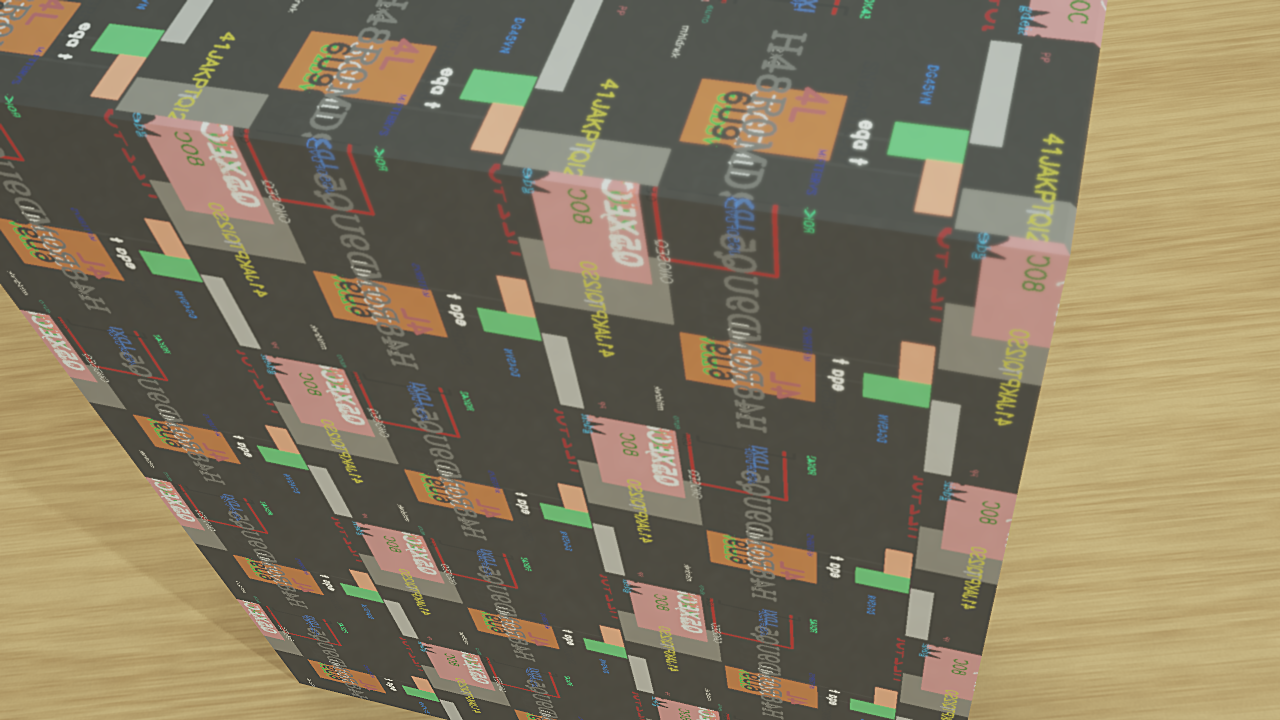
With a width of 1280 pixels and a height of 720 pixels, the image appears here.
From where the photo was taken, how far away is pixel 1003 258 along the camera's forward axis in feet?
0.498

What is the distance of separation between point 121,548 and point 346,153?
24.5 centimetres

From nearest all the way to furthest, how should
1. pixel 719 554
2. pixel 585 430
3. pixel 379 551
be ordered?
pixel 585 430 < pixel 719 554 < pixel 379 551

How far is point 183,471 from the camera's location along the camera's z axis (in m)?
0.262

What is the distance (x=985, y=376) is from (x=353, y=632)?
7.16 inches

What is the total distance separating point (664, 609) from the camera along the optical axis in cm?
25.1

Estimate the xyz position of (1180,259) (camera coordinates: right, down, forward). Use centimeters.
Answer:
(15.3, -2.8, 39.8)

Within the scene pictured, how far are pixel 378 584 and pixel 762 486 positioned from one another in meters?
0.105

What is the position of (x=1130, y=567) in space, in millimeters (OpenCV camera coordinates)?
(120, 51, 345)

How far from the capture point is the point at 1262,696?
0.323 meters

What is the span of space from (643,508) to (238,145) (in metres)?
0.085

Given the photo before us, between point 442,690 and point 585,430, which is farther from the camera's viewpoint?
point 442,690

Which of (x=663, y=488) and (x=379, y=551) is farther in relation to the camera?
(x=379, y=551)

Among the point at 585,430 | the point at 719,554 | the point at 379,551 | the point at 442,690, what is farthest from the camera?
the point at 442,690

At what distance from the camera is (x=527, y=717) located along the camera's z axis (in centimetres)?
32.1

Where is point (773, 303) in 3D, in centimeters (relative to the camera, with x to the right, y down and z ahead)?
(1.6, -0.7, 17.0)

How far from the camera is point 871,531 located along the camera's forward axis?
0.681 feet

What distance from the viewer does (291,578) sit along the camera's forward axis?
0.955ft

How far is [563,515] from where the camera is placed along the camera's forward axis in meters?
0.232

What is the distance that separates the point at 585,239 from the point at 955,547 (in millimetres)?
75

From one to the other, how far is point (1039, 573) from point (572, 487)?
0.549 ft

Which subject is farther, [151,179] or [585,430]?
[585,430]

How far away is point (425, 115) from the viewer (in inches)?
6.70
